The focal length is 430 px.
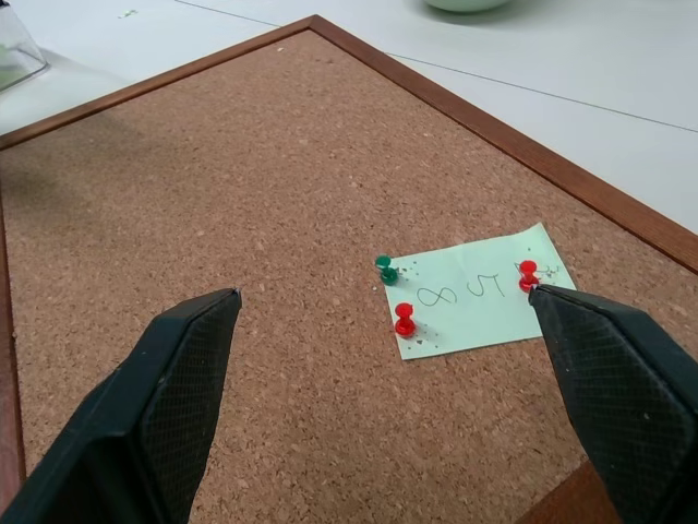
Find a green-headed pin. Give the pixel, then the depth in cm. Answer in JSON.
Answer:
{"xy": [383, 266], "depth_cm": 17.4}

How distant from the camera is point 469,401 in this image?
0.493 ft

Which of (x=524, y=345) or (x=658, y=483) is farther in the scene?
(x=524, y=345)

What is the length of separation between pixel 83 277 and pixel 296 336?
0.383 feet

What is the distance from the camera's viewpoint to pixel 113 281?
0.679 ft

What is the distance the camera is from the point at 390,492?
13.5cm

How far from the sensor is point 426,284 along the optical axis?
0.182 metres

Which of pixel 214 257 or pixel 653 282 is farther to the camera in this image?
pixel 214 257

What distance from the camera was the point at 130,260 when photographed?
8.43 inches

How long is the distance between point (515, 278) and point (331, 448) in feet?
0.328

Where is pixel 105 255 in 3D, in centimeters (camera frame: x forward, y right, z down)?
(21.9, -12.2, -0.3)

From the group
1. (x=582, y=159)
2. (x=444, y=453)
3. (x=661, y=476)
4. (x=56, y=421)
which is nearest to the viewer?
(x=661, y=476)

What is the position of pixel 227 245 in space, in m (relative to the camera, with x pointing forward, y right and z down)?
(0.212, -0.057, -0.009)

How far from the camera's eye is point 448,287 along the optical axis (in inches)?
7.09

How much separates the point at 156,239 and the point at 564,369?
0.646 feet

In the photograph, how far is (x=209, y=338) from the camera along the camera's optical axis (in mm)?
84

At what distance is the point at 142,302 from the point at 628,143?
0.895ft

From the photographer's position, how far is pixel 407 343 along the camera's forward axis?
0.166 m
